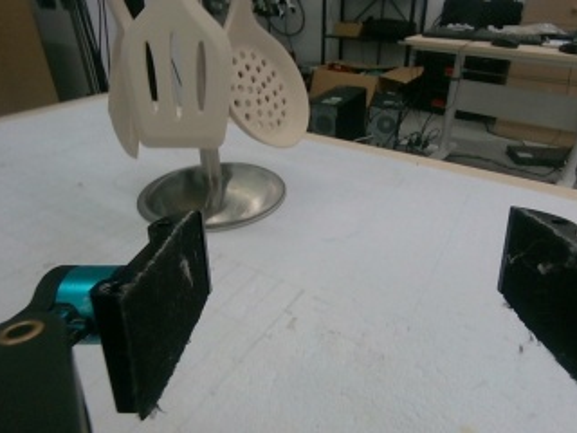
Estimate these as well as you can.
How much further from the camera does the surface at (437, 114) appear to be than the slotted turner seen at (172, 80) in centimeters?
Estimated 245.7 cm.
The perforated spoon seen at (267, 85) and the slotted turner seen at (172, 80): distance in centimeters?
I get 8.5 cm.
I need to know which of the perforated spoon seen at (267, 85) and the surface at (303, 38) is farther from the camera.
My answer is the surface at (303, 38).
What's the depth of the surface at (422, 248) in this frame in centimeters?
Approximately 31.9 cm.
